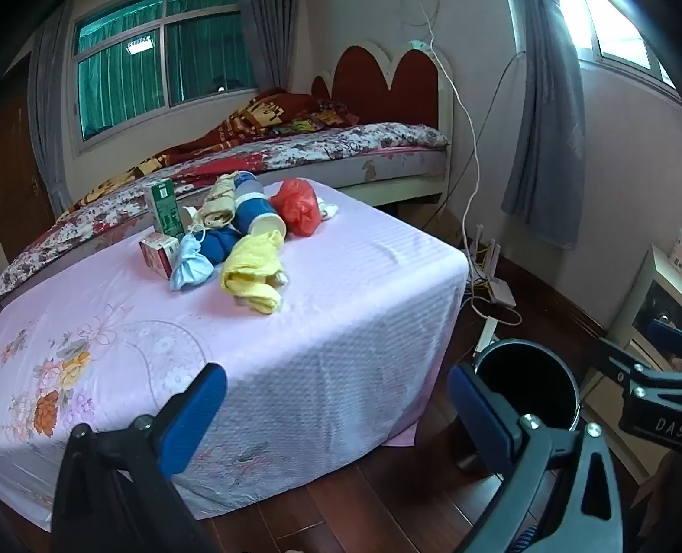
How far back from the lens is point (x=281, y=108) (meters)? Use a full sentence.

The estimated depth of point (x=281, y=108) from the camera is 1.282 meters.

Compute the depth of point (x=441, y=190) in camera coordinates. Give it in meters. Use a full sentence.

The scene depth at point (x=441, y=190) is 1.109 meters.

How much further from the camera does point (x=393, y=108) appear to be than point (x=321, y=190) (meters)? Use a full sentence.

From the viewpoint, point (x=393, y=108) is farther than point (x=321, y=190) by approximately 0.576 meters.

need distance point (x=417, y=82) to point (x=441, y=190)
Give it in meters. Use a full sentence.

The distance from point (x=417, y=82) to point (x=441, y=190) is 0.542 meters.

the depth at point (x=408, y=443) (meters)? Use a full sentence.

Looking through the camera, point (x=408, y=443) is about 0.496 meters away.

Find the distance between point (x=365, y=228) and the camera. Give it in meters. Use a full sentence.

From the lens, point (x=365, y=228) is about 0.387 meters away.

Quick sanity check: point (x=417, y=82) more than 2 meters out from the camera? Reply YES or NO.

NO

What's the distance between point (x=281, y=108) and point (x=408, y=443) (meters)? Use a full sentence.

A string stretched from point (x=281, y=108) to point (x=408, y=443) would measure 1.637 meters.

